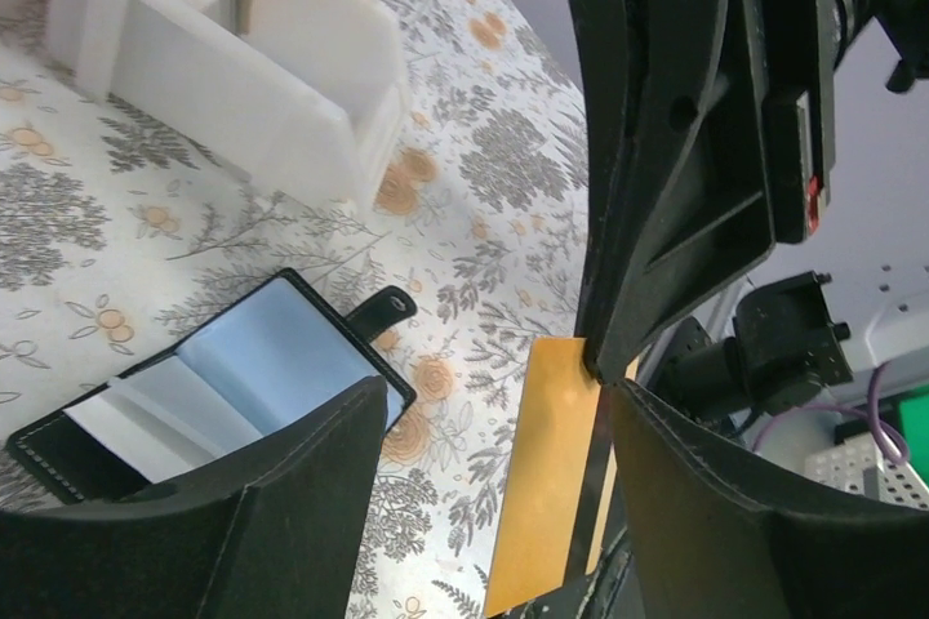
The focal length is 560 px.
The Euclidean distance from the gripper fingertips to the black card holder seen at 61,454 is 0.155 m.
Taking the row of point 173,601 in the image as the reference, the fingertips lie above it.
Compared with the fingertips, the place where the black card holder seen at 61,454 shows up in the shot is lower.
